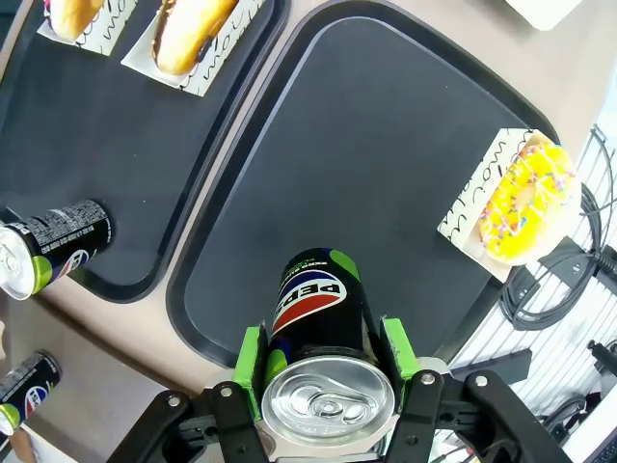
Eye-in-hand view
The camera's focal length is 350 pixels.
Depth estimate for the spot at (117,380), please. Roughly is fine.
33 cm.
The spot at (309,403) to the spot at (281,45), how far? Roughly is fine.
24 cm.
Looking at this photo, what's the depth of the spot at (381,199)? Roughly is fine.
27 cm.
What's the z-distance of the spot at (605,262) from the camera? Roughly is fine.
41 cm.
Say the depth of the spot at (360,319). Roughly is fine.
14 cm.
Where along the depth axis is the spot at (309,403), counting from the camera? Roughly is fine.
11 cm.
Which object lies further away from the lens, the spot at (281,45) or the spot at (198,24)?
The spot at (281,45).
